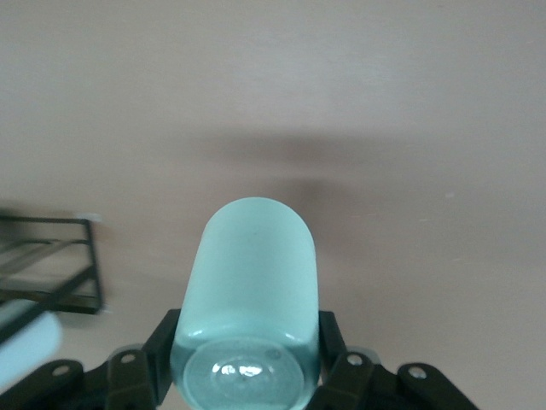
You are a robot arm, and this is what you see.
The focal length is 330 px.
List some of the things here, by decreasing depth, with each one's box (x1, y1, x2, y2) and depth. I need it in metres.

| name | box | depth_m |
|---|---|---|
| black wire rack | [0, 215, 104, 344] | 0.428 |
| light blue object | [0, 300, 62, 390] | 0.330 |
| light blue object | [171, 197, 320, 410] | 0.112 |

